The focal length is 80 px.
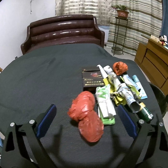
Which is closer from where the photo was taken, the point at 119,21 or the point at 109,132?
the point at 109,132

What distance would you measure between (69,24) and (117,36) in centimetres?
128.0

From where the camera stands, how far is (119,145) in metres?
0.091

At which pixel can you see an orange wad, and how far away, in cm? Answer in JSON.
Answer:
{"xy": [120, 67], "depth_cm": 20.9}

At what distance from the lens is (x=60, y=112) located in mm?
139

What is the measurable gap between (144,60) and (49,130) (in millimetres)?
1687

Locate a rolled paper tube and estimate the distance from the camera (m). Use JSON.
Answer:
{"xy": [124, 93], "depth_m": 0.132}

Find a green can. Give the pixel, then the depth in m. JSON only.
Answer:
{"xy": [146, 112], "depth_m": 0.109}

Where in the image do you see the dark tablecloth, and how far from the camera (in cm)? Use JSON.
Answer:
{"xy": [35, 80], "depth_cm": 20.6}

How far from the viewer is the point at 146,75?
3.815 feet

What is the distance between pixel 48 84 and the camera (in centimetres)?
19.4

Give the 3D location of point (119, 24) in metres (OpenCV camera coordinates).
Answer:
(0.887, -1.502, 1.445)

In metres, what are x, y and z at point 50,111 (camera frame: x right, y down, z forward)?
(-0.042, 0.034, 0.090)

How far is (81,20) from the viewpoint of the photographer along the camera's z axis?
5.378 ft

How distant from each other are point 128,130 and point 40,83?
0.712 ft

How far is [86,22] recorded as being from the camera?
167.1cm

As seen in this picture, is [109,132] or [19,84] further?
[19,84]

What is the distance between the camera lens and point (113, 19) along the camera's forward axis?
1.509m

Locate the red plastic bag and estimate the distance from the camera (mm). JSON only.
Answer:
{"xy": [87, 116], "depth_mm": 102}

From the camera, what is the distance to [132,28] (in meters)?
1.338

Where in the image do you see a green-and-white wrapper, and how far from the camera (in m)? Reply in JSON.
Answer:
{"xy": [105, 103], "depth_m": 0.131}

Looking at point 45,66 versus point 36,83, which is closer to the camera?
point 36,83

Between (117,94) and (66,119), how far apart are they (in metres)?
0.106
